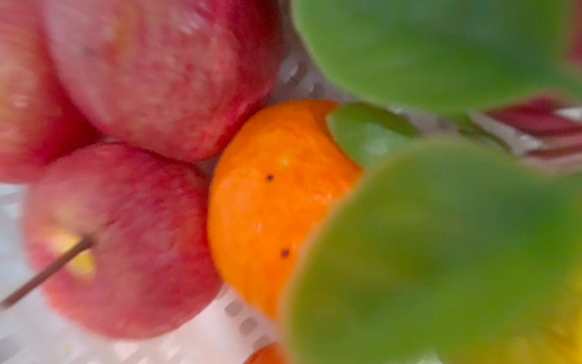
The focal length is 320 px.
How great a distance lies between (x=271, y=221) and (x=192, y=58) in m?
0.039

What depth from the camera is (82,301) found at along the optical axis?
0.090m

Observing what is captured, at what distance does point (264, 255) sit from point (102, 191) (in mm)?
48

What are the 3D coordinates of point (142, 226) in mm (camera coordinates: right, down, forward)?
(-38, 11, 84)

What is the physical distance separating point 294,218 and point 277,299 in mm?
19

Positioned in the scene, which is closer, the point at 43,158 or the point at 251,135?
the point at 251,135

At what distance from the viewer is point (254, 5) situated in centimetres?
8.3

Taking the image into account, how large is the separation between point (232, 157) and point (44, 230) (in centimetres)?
5.9

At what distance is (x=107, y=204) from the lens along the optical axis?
8.5 cm

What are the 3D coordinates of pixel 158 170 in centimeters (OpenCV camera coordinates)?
(-3.6, -0.3, 9.1)

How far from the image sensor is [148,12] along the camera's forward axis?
73 mm

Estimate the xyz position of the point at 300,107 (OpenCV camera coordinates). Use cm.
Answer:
(0.2, -1.6, 8.1)

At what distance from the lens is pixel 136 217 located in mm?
84

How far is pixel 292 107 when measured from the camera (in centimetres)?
8.1

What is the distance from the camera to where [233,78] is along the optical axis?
3.29 inches

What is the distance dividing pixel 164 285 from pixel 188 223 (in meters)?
0.017

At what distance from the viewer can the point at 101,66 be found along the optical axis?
0.077 meters

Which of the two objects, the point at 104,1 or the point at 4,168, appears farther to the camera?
the point at 4,168

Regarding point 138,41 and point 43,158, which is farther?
point 43,158

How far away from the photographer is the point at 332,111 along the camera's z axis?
75 mm

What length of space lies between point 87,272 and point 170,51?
0.059m
